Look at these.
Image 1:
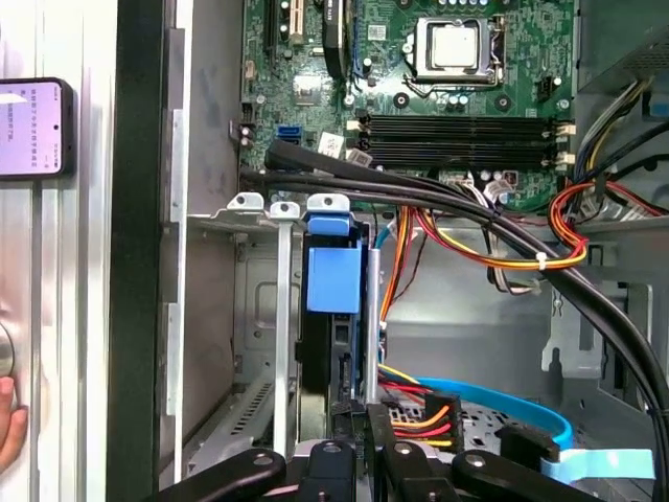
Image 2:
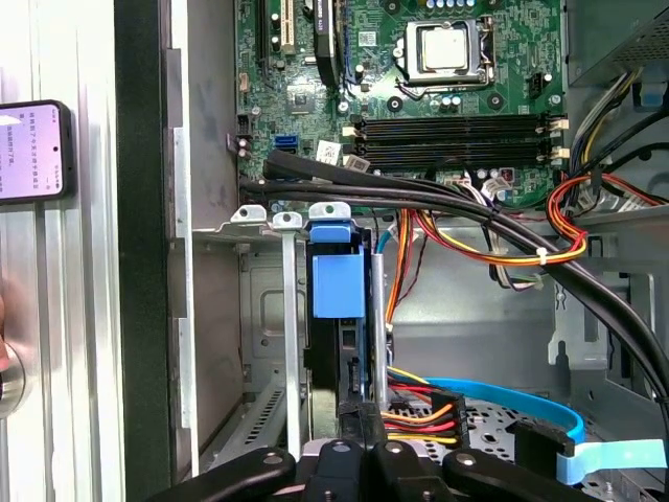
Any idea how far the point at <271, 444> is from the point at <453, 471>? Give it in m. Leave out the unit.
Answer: 0.14
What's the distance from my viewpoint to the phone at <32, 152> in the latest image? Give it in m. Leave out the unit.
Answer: 0.33
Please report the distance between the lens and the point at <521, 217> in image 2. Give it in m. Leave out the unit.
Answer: 0.31
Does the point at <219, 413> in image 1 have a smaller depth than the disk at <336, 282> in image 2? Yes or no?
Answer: no
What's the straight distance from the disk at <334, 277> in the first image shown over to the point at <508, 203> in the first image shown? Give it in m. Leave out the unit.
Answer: 0.19
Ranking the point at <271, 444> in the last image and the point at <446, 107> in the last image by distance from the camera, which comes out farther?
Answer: point at <446, 107> in the last image
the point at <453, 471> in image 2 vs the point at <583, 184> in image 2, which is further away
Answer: point at <583, 184> in image 2
